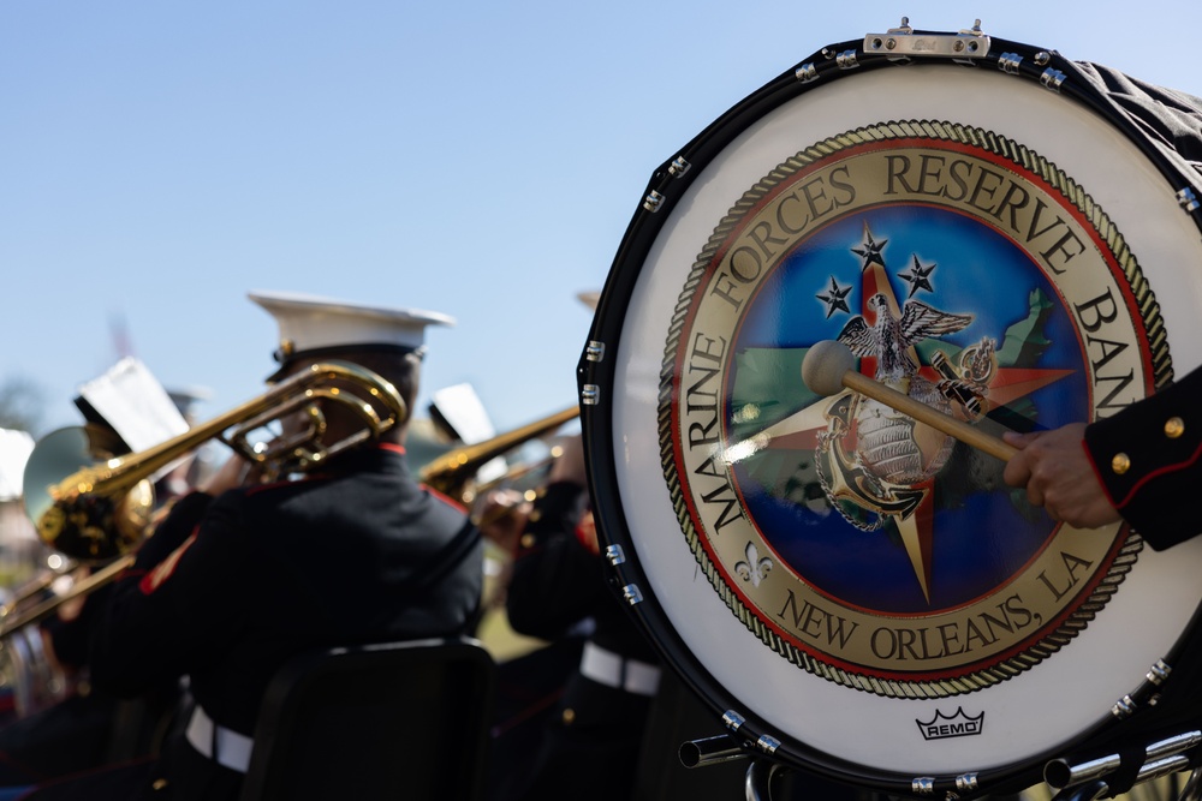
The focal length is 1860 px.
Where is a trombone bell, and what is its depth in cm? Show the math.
Location: (78, 503)
Edge pixels: (35, 448), (129, 550)
Span in pixels = √((129 − 35)² + (550 − 448)²) = 139 px
Physical span ≈ 20.9 cm
Distance = focal length × physical span / span in pixels = 1860 × 20.9 / 139 = 279.7 cm
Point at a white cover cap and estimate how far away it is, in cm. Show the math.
Location: (344, 323)
Edge pixels: (248, 294), (452, 323)
Span in pixels = √((452 − 248)² + (323 − 294)²) = 206 px
Physical span ≈ 30.0 cm
Distance = focal length × physical span / span in pixels = 1860 × 30.0 / 206 = 270.9 cm
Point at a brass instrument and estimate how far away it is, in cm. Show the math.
Location: (126, 488)
Edge pixels: (29, 513), (393, 387)
Span in pixels = √((393 − 29)² + (513 − 387)²) = 385 px
Physical span ≈ 57.0 cm
Distance = focal length × physical span / span in pixels = 1860 × 57.0 / 385 = 275.4 cm
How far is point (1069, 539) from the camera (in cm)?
155.6
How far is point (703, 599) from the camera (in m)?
1.711
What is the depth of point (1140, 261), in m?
1.526
